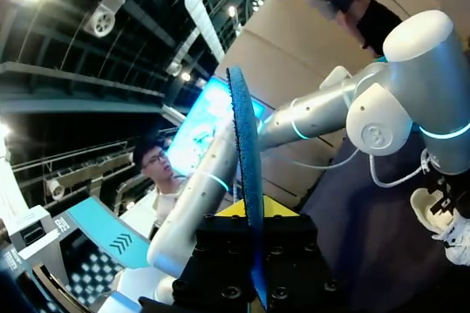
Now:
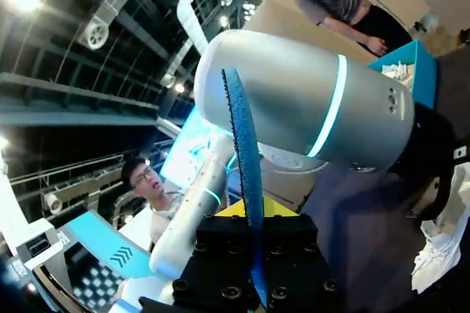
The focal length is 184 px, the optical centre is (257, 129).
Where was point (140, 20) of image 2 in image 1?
[147, 8]
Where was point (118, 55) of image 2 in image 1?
[124, 43]
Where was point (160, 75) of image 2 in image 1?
[166, 63]
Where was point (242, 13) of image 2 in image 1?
[251, 3]
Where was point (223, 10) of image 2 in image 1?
[231, 0]
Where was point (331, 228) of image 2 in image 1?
[338, 222]
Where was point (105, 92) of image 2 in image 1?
[110, 80]
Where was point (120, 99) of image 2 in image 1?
[126, 87]
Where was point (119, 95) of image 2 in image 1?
[125, 82]
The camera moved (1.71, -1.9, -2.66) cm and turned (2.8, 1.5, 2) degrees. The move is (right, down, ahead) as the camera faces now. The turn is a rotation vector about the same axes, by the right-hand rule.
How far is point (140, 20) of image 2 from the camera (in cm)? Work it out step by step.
Same point in image 1: (147, 8)
Lens distortion: too large to triangulate
Estimated depth ~ 350.4 cm
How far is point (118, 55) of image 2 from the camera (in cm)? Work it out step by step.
Same point in image 1: (124, 43)
Lens distortion: too large to triangulate
Estimated depth ~ 366.0 cm
